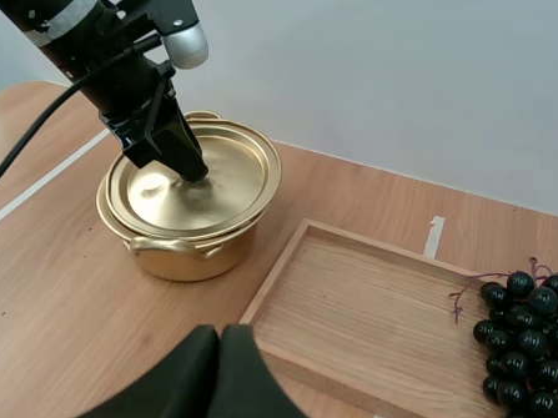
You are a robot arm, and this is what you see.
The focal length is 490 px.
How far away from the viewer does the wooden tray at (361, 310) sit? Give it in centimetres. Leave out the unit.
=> 43.6
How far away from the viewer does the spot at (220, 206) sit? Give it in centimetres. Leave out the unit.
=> 44.2
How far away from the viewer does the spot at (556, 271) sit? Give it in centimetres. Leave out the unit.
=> 48.5
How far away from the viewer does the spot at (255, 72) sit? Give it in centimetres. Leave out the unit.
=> 59.5
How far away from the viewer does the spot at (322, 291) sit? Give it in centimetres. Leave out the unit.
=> 45.1
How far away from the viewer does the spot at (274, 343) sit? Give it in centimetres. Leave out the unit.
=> 40.7
